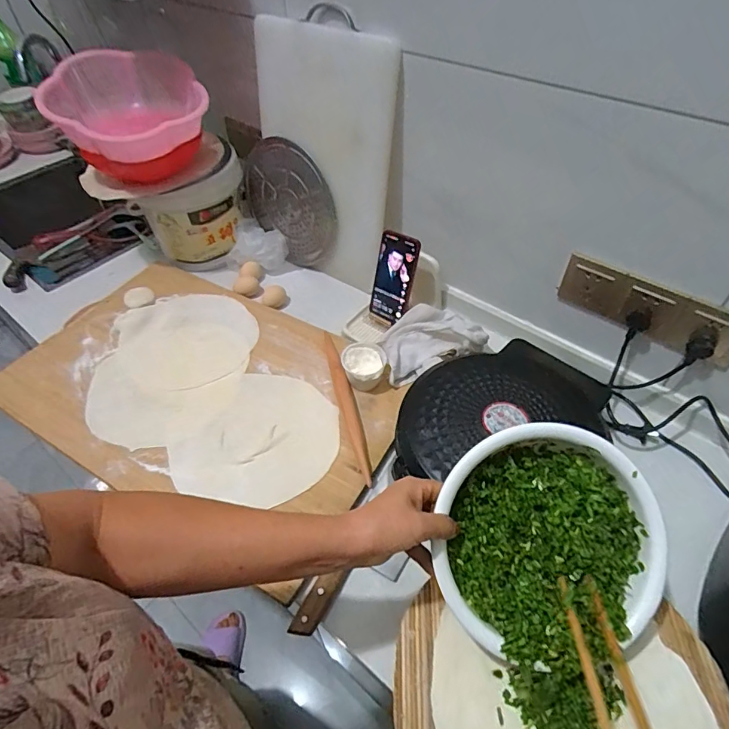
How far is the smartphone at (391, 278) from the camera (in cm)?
85.0
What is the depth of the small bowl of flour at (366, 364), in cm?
78.3
